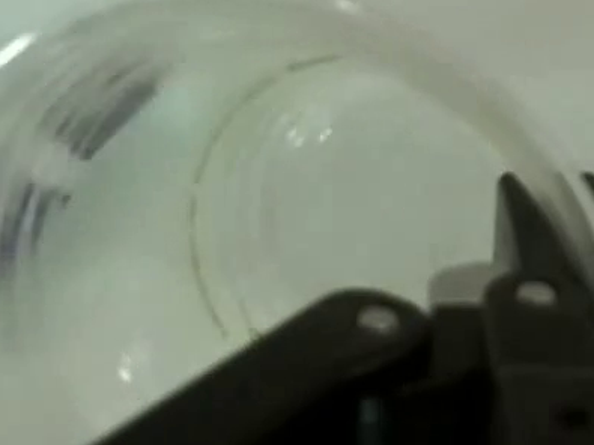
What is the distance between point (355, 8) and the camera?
24.6 centimetres

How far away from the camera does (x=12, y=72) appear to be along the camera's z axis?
25.7cm

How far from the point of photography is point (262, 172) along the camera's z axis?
0.240 metres

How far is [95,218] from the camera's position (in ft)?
0.829

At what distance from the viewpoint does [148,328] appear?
0.265m

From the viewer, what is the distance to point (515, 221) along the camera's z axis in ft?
0.488

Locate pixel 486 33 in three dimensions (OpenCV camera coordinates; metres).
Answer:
(0.043, -0.043, 0.248)

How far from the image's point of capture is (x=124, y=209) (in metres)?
0.250

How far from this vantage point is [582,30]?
0.805ft

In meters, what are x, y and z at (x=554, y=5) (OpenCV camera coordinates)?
(0.058, -0.049, 0.242)

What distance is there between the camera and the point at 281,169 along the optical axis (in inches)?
9.41

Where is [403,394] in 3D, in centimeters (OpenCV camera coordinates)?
(1.1, 1.8, 11.9)

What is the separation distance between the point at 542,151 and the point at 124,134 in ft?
0.315
